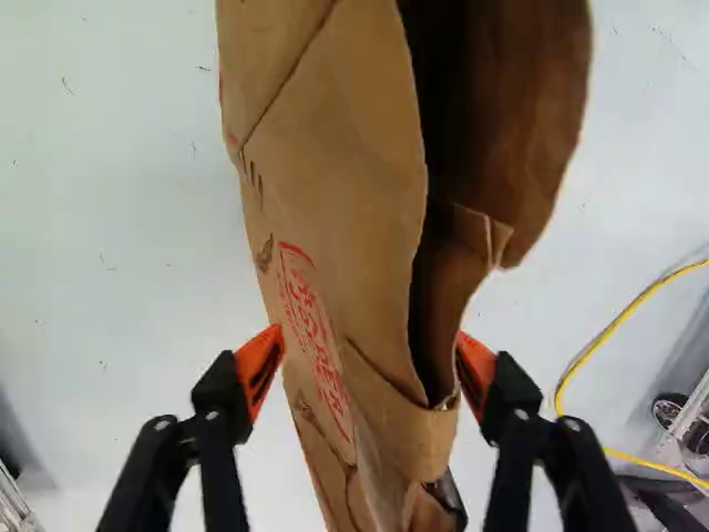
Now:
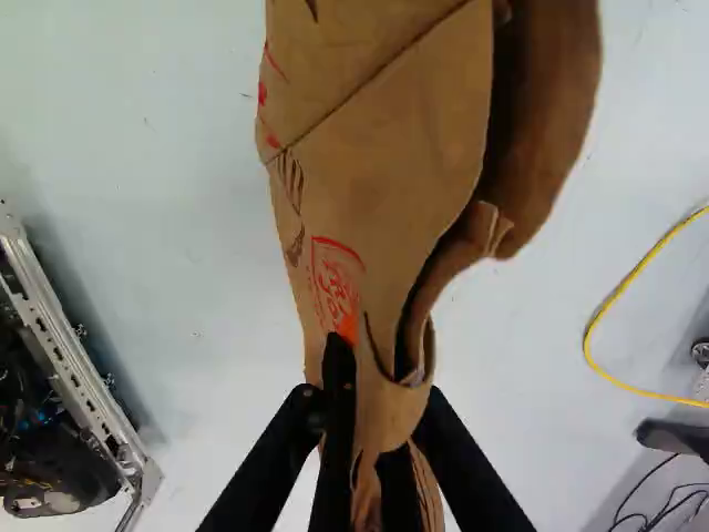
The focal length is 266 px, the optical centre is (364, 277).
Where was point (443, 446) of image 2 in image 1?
on the gripper
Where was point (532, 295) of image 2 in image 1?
[513, 342]
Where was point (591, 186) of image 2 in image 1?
[584, 233]
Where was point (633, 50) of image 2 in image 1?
[643, 97]
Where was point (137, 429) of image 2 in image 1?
[17, 475]
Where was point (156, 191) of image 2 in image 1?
[61, 171]
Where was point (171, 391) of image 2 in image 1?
[63, 431]
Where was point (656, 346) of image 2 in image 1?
[623, 399]
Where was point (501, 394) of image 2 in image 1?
[469, 445]
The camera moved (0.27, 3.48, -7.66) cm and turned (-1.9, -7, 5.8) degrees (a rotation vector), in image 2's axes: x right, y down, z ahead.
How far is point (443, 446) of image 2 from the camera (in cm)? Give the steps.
Same point in image 1: it moves with the camera, so can't triangulate
Depth: about 10.2 cm
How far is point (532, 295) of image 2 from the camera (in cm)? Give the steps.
Same point in image 1: (513, 342)
Lens distortion: small
Without the rotation = (513, 342) rotated by (1.9, 7, -5.8) degrees = (564, 319)
Shift in x = 564 - 532 = 32 px
Pixels from centre = 564 - 364 = 200 px
Depth = (focal length * move right - pixels from centre * move ahead) / shift = (266 * 0.27 - 200 * (-7.66)) / 32 = (71.82 - (-1532)) / 32 = 1603.82 / 32 = 50.1 cm
